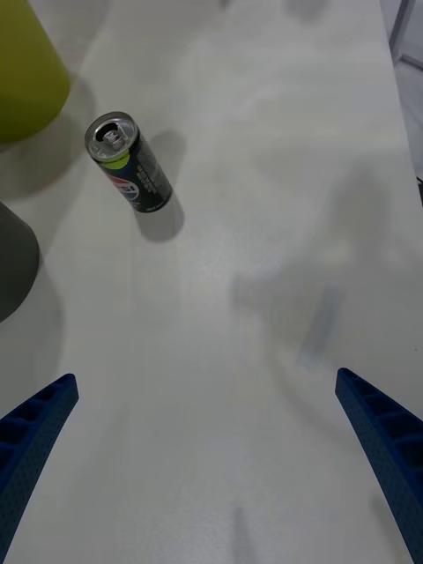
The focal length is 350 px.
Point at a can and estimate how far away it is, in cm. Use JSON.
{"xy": [129, 161], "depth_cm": 31.8}
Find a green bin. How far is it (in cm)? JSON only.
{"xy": [25, 71], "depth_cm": 41.4}
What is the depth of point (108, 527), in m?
0.314
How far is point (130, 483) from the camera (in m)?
0.321
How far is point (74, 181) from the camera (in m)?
0.437
